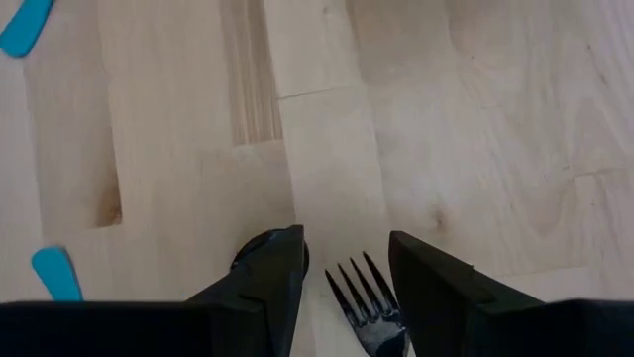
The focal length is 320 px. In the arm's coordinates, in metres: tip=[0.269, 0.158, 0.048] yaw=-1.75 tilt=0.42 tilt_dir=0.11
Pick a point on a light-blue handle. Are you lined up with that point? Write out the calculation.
Light-blue handle: at (21, 33)
Going straight down, the gripper lands at: (353, 220)
Error right in the image ~ -0.183 m
Error up in the image ~ 0.103 m
Image right, in the arm's axes = (cos(yaw), sin(yaw)) = (cos(-1.75), sin(-1.75)) = (-0.178, -0.984)
Image up, in the arm's axes = (-sin(yaw), cos(yaw)) = (0.984, -0.178)
Move = error right * image right + error up * image up = -0.183 * (-0.178, -0.984) + 0.103 * (0.984, -0.178) = (0.134, 0.162) m
Target = tip + move = (0.269, 0.158) + (0.134, 0.162) = (0.403, 0.320) m
Distance to move = sqrt(0.134**2 + 0.162**2) = 0.210 m
Lined up (within 0.02 m)? 0.210 >= 0.02, so no
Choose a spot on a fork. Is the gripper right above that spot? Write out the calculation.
Fork: at (379, 328)
Going straight down, the gripper lands at: (353, 220)
Error right in the image ~ 0.013 m
Error up in the image ~ -0.055 m
Image right, in the arm's axes = (cos(yaw), sin(yaw)) = (cos(-1.75), sin(-1.75)) = (-0.178, -0.984)
Image up, in the arm's axes = (-sin(yaw), cos(yaw)) = (0.984, -0.178)
Move = error right * image right + error up * image up = 0.013 * (-0.178, -0.984) + (-0.055) * (0.984, -0.178) = (-0.056, -0.003) m
Target = tip + move = (0.269, 0.158) + (-0.056, -0.003) = (0.213, 0.155) m
Distance to move = sqrt((-0.056)**2 + (-0.003)**2) = 0.056 m
Lined up (within 0.02 m)? 0.056 >= 0.02, so no
